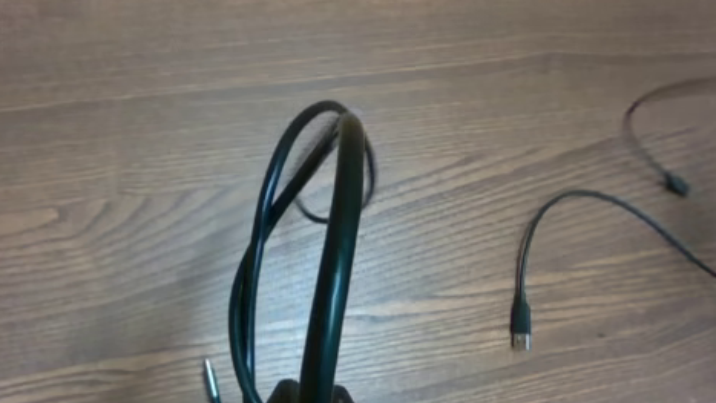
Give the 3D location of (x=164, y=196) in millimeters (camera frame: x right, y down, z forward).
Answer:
(-159, -4, 400)

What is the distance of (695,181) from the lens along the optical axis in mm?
550

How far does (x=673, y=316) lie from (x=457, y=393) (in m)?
0.237

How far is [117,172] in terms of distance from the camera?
1.299 feet

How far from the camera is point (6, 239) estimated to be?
1.175 feet

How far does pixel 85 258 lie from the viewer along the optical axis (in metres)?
0.369

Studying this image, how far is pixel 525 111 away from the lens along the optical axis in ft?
1.709

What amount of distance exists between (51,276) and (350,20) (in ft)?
1.163

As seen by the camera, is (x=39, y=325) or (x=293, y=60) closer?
(x=39, y=325)

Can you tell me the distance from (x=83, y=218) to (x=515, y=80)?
42.9 centimetres

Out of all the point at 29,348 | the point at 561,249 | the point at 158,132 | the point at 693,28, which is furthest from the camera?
the point at 693,28

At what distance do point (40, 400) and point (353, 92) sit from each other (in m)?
0.361

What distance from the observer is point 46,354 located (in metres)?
0.342

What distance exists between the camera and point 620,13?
0.597 m

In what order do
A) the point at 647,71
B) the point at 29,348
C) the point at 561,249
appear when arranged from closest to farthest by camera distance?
1. the point at 29,348
2. the point at 561,249
3. the point at 647,71

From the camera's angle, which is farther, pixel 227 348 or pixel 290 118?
pixel 290 118

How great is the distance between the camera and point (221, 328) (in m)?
0.380

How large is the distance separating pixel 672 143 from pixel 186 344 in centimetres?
53.0

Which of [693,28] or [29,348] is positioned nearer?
[29,348]

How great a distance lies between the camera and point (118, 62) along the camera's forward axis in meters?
0.425

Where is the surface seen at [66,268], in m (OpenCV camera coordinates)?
(-0.224, 0.052, 0.363)

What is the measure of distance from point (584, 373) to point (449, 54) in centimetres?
32.7

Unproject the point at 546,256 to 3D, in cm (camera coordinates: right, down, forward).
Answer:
(17.4, 5.2, 47.6)
